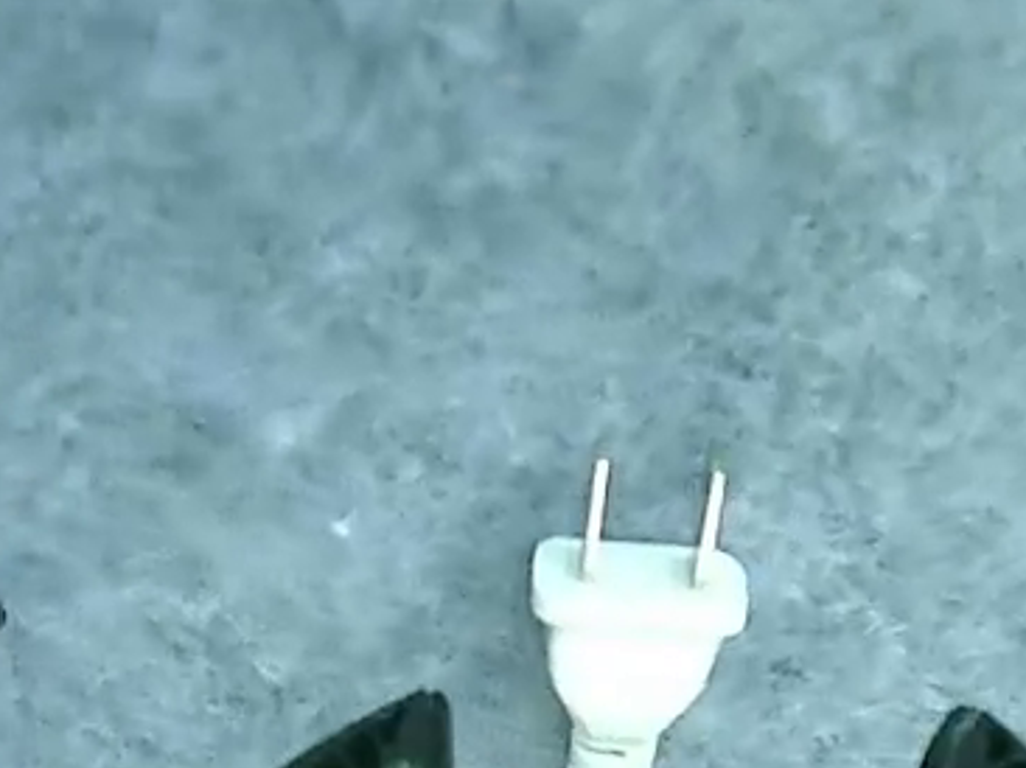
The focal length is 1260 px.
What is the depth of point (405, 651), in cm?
15.5
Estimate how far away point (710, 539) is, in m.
0.15
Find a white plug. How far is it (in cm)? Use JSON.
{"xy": [637, 615], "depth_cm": 14.2}
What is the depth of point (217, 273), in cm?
13.6
